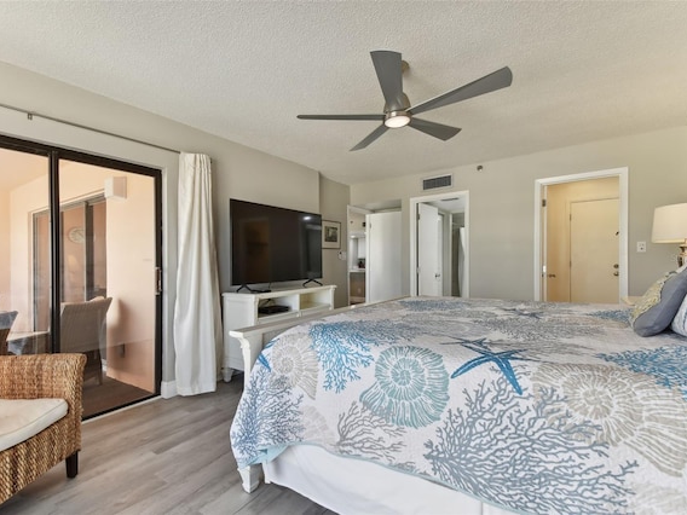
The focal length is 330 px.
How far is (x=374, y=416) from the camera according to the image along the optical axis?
1261 mm

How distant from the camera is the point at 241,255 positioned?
3167 mm

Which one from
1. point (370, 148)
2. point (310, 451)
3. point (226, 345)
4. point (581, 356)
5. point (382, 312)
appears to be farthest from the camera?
point (370, 148)

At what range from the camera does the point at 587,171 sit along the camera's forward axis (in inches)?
145

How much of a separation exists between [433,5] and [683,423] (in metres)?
1.87

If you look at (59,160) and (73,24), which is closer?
(73,24)

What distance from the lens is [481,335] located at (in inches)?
57.4

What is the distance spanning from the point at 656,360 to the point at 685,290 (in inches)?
19.5

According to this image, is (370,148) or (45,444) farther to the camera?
(370,148)

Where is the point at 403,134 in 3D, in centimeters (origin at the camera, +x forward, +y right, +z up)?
(331, 59, 122)

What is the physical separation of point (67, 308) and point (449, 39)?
3.12m

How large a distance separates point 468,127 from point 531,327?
86.7 inches

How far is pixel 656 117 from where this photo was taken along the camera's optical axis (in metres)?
3.06

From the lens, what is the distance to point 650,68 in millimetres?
2248

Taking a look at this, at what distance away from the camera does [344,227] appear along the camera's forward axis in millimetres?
5261

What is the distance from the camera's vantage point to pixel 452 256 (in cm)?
668

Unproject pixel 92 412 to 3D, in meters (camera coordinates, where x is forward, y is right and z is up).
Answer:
(2.36, -1.87, -1.16)

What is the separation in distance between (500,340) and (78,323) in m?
2.88

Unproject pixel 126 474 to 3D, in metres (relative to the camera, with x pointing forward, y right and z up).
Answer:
(1.71, -1.17, -1.17)

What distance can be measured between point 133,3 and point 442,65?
68.9 inches

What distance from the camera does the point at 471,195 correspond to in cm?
439

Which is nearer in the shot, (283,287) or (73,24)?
(73,24)

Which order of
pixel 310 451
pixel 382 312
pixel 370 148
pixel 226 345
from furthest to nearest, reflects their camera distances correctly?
pixel 370 148, pixel 226 345, pixel 382 312, pixel 310 451
